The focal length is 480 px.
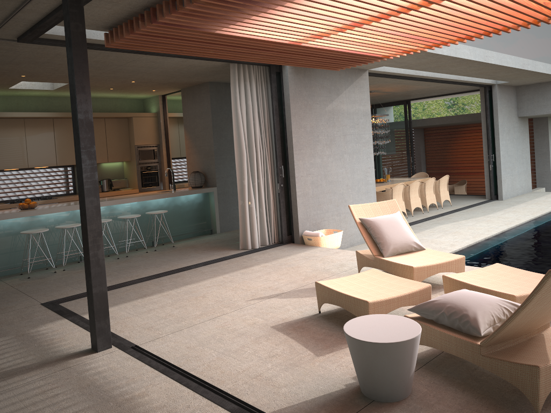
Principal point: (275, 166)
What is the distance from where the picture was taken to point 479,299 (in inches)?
125

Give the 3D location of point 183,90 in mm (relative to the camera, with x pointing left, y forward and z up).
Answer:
(1901, 9851, 1576)

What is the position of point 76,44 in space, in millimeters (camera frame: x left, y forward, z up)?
(1575, 3766, 969)

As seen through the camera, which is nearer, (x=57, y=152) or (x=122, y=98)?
(x=57, y=152)

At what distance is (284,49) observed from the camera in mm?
5969

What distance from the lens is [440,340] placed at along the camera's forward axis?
312 cm

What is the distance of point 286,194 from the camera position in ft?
25.8

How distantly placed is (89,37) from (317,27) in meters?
2.61

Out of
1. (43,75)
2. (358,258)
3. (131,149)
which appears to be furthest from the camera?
(131,149)

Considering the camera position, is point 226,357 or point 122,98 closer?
point 226,357

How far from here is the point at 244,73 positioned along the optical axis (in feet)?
24.8

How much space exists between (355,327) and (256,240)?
4.58 metres

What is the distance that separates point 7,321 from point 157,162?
20.2 ft

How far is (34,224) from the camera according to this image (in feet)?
23.4

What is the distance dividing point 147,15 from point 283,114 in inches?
144

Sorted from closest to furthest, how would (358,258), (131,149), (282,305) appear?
(282,305), (358,258), (131,149)

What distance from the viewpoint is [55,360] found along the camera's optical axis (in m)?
3.72

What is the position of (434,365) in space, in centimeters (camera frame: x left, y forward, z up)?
(-108, 324, -135)

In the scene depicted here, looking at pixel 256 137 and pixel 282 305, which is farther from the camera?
pixel 256 137

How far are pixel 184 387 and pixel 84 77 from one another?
96.5 inches

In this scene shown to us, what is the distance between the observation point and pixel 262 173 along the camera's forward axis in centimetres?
770

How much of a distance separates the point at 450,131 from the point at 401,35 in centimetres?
1456

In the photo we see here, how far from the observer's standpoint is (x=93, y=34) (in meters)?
5.47
